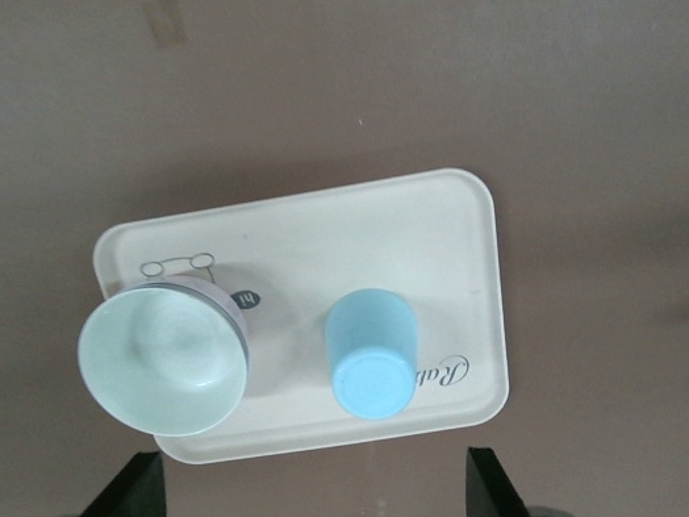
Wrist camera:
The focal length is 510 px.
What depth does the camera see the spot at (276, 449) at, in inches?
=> Approximately 17.7 inches.
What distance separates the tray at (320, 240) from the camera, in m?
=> Approximately 0.391 metres.
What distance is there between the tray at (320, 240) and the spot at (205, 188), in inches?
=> Approximately 3.7 inches.
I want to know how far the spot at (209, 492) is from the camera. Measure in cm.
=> Approximately 46.7 centimetres.
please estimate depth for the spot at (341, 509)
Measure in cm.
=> Approximately 47.1 centimetres.
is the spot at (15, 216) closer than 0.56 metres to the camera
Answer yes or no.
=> Yes.
